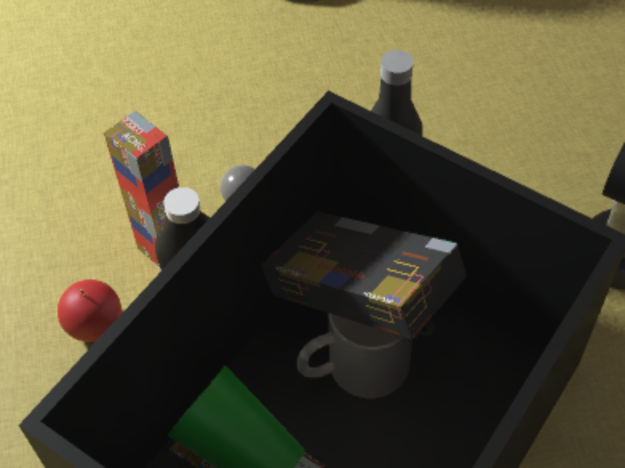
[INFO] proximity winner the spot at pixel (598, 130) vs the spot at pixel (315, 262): the spot at pixel (315, 262)
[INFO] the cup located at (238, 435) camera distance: 79 cm
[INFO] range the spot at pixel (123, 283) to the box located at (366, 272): 31 cm
